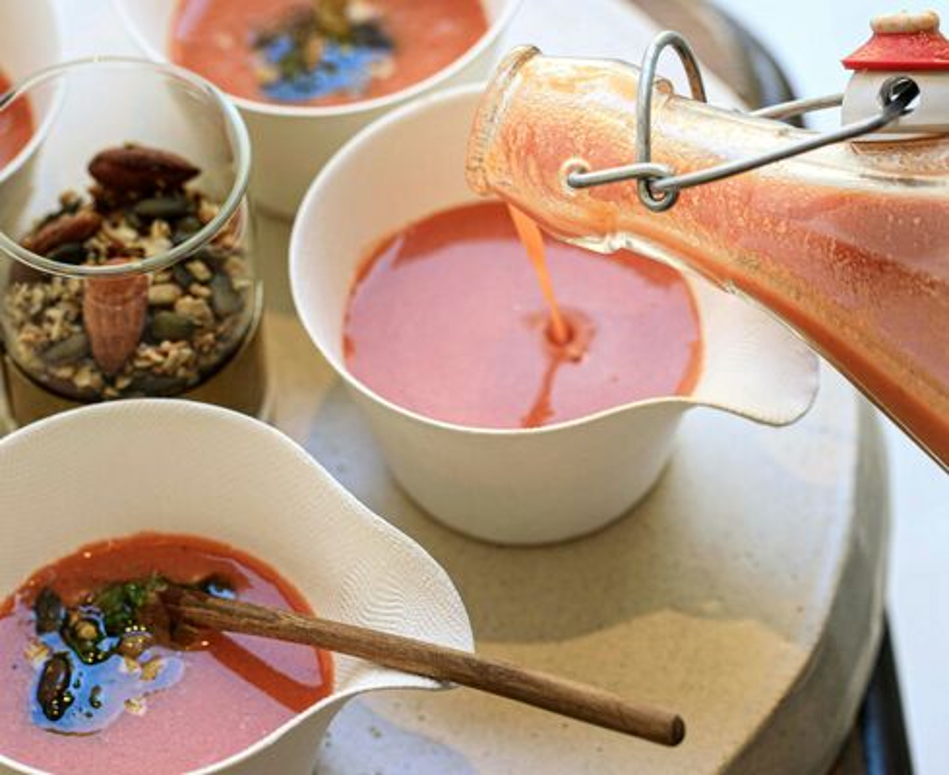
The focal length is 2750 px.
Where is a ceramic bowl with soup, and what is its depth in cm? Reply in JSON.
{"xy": [500, 343], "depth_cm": 61.8}
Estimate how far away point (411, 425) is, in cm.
57.7
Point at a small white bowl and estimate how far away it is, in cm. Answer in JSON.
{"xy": [539, 458], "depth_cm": 57.8}
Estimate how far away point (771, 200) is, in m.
0.514
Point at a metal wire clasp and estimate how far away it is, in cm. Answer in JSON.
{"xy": [673, 183], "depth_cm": 49.4}
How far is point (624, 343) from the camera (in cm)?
61.7
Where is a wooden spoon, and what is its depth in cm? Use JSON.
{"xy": [428, 663], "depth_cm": 52.6}
